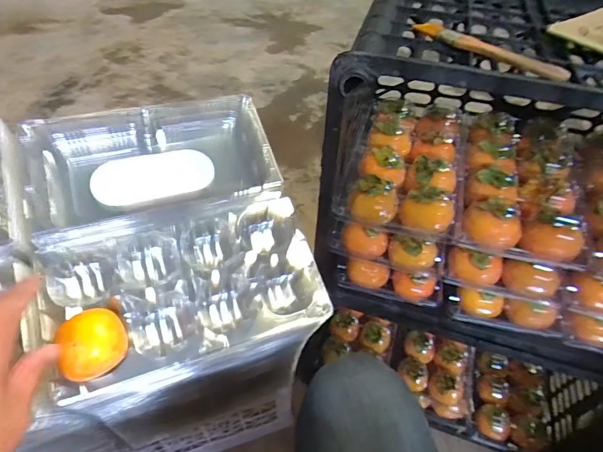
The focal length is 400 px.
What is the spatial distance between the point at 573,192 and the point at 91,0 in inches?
101.92

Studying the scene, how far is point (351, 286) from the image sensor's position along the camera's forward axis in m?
0.551

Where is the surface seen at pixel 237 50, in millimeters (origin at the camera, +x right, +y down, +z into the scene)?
(-287, -795, 1781)

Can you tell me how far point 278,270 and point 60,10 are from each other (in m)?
2.304

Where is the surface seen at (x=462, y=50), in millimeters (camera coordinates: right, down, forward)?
(144, -158, 356)

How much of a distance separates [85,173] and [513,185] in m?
0.499

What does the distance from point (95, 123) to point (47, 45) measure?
67.83 inches

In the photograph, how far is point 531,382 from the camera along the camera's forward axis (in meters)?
0.806

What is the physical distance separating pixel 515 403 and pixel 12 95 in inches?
74.08

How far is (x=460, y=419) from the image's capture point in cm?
74.7

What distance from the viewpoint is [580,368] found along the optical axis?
20.04 inches

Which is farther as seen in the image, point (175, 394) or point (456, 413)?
point (456, 413)

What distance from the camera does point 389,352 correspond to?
783mm

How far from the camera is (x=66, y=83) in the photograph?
156.8cm

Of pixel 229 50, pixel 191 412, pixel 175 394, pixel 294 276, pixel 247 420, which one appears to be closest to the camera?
pixel 294 276

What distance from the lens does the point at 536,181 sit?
1.572 ft

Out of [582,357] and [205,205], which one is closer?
[205,205]

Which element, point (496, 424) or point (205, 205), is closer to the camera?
point (205, 205)

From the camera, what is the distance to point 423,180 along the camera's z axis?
1.594 feet

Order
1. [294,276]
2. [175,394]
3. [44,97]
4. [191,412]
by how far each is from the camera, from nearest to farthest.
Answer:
1. [294,276]
2. [175,394]
3. [191,412]
4. [44,97]

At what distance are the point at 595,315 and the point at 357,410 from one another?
1.080ft

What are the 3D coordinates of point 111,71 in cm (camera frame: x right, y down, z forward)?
(-79.0, -64.2, 163.4)

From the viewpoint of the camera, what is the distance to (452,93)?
577 millimetres
